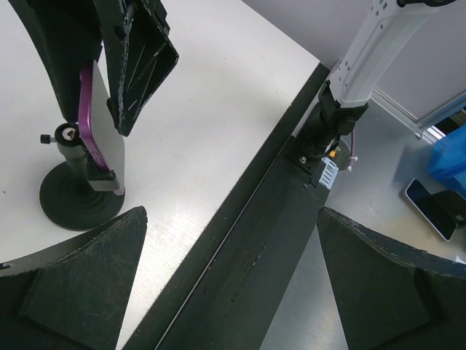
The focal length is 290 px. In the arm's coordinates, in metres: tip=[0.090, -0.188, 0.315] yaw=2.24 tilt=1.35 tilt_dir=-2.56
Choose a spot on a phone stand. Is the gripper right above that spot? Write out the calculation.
Phone stand: pixel (73, 200)
Going straight down, the gripper lands at: (158, 279)
Offset right in the image ≈ -0.132 m
Offset up in the image ≈ 0.101 m
Image right, in the arm's axes = (cos(yaw), sin(yaw)) = (cos(2.24), sin(2.24)) = (-0.620, 0.784)
Image up, in the arm's axes = (-sin(yaw), cos(yaw)) = (-0.784, -0.620)
Move = offset right × image right + offset up × image up = -0.132 × (-0.620, 0.784) + 0.101 × (-0.784, -0.620) = (0.003, -0.166) m
Target = tip + move = (0.090, -0.188) + (0.003, -0.166) = (0.093, -0.354) m
Distance to move = √(0.003² + (-0.166)²) = 0.166 m
Lined up (within 0.02 m)? 0.166 ≥ 0.02, so no
